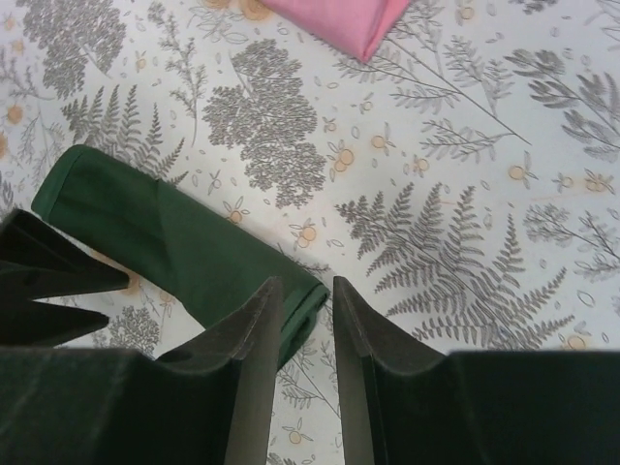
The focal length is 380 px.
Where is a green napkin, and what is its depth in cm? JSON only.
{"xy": [126, 213], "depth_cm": 30.0}
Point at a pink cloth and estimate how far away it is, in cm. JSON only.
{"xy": [354, 24], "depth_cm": 24.6}
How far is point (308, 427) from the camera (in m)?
0.274
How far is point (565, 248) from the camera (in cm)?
22.2
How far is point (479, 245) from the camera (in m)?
0.237
